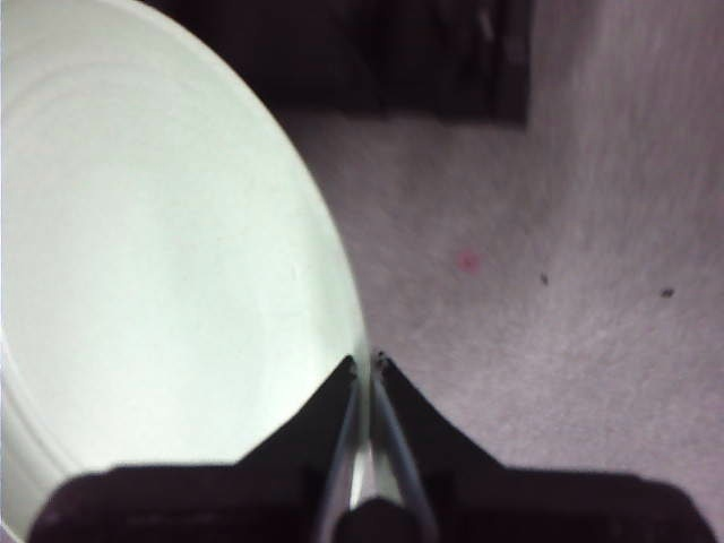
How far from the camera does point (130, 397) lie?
0.181 m

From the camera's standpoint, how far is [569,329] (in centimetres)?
24.7

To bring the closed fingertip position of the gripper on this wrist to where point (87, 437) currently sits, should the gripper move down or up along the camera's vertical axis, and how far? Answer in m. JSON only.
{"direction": "down", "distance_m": 0.036}

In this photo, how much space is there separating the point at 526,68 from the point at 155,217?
0.142 m

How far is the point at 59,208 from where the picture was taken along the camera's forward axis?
171 millimetres

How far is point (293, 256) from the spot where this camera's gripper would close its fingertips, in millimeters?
41

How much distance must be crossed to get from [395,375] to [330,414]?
0.026 meters

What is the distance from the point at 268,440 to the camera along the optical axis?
8.7 cm

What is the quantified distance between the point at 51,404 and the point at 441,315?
0.570 feet

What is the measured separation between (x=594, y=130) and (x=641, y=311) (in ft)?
0.287

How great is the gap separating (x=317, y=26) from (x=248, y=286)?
6.86 inches

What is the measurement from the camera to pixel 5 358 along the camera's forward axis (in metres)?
0.191

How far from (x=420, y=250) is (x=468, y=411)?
8.6 centimetres

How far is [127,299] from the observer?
0.174 meters

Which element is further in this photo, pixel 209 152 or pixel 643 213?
pixel 643 213

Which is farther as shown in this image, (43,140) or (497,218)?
(497,218)

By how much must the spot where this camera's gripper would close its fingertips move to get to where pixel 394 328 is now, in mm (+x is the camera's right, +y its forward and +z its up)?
(12, 137, -5)

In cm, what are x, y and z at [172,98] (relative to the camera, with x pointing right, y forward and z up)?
(-5.6, 14.4, 4.8)

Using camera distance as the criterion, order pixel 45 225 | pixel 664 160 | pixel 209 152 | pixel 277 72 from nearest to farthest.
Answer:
pixel 209 152 → pixel 45 225 → pixel 664 160 → pixel 277 72

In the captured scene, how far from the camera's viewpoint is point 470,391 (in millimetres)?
260

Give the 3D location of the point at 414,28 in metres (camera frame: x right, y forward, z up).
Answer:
(0.022, 0.253, 0.119)

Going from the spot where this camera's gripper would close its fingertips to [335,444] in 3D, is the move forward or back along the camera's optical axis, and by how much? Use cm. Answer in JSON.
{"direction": "back", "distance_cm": 4.6}

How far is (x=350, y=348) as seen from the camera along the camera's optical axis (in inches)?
5.71

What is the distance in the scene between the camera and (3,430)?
7.43 inches

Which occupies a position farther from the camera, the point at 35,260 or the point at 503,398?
the point at 503,398

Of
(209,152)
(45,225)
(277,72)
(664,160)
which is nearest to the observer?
(209,152)

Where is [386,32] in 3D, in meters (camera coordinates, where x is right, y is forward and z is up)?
(0.008, 0.253, 0.118)
